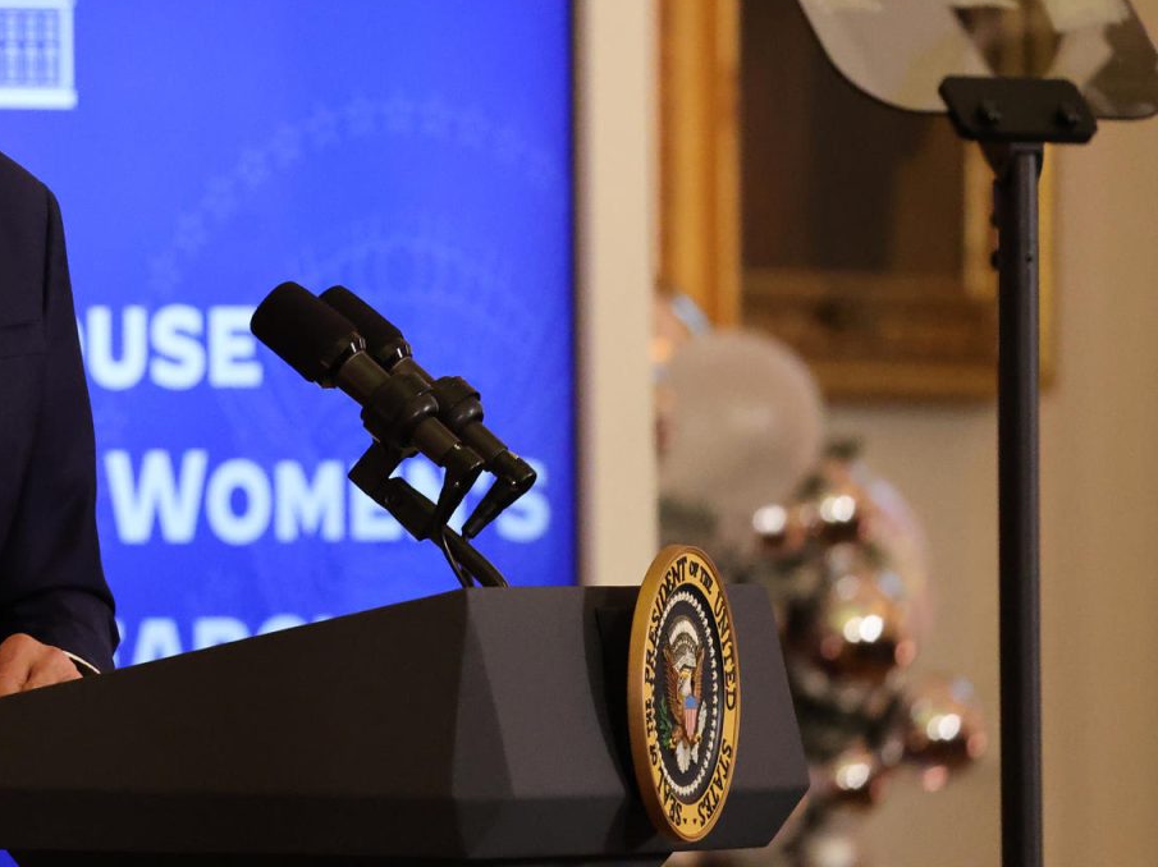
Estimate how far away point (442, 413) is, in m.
6.685
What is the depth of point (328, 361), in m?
6.703
